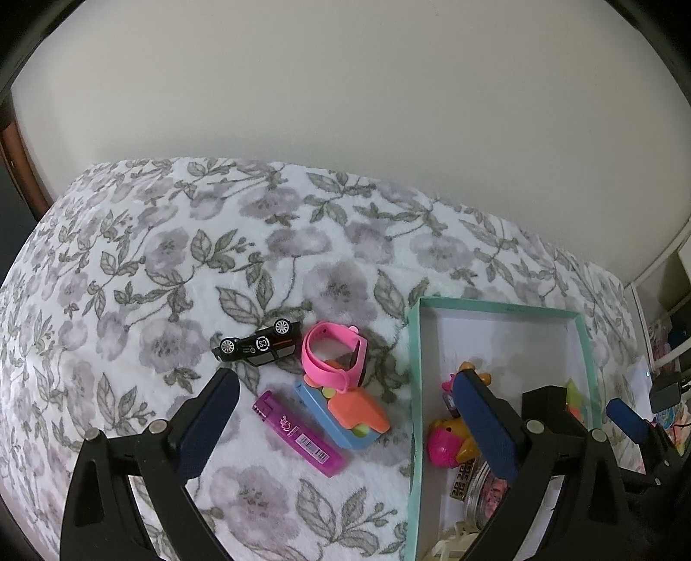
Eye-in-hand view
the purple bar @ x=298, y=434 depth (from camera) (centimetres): 17.0
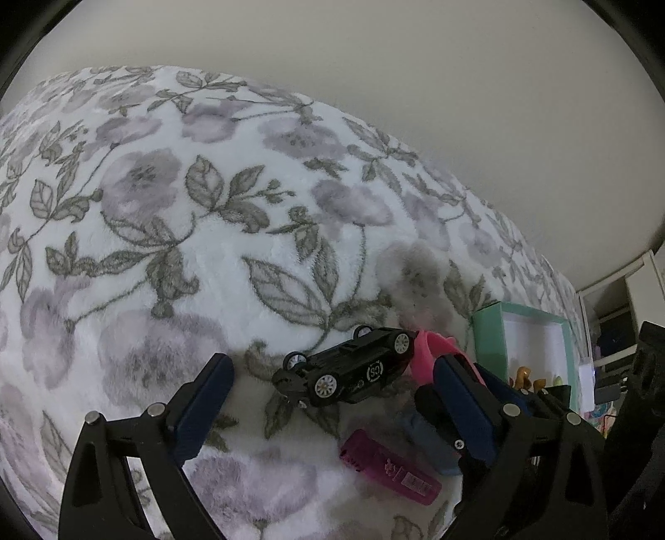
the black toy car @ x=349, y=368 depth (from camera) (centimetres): 10.4
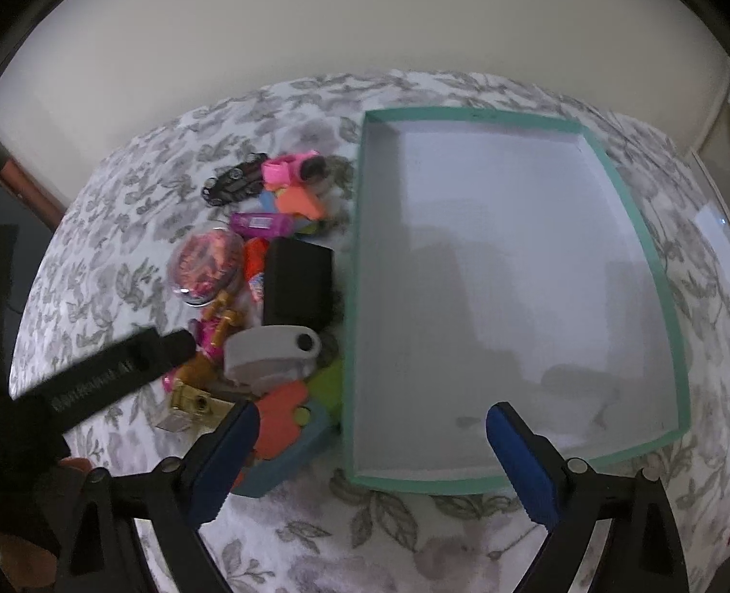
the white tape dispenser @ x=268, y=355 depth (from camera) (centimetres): 14.6
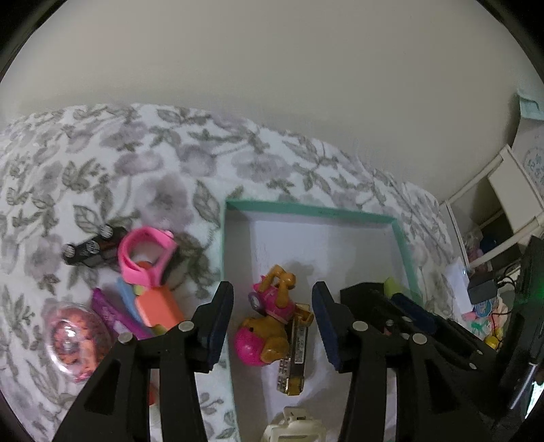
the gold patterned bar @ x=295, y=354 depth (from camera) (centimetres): 14.5
